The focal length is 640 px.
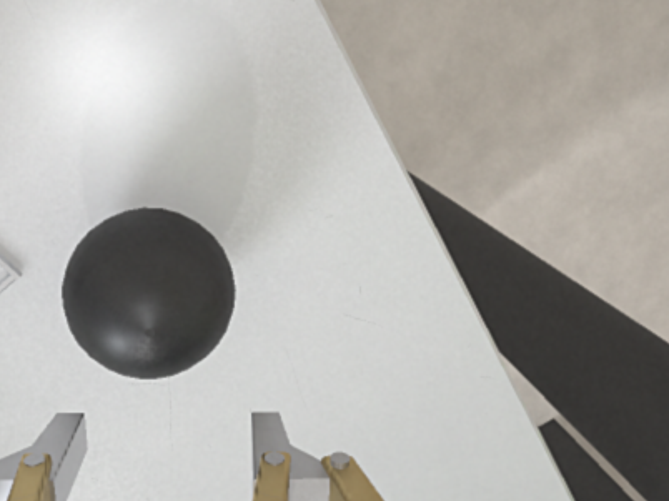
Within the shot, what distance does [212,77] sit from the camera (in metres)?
0.217

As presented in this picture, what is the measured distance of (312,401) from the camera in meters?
0.275

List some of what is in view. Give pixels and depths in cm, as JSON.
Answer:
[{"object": "ball", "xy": [148, 293], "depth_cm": 18.1}]

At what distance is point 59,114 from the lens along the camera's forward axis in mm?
208

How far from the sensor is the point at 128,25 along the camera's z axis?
0.671 feet

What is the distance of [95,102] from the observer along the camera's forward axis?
210 mm

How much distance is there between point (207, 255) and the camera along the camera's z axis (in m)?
0.196

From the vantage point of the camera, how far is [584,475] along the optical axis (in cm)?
120.0

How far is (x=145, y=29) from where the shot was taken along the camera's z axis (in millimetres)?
206
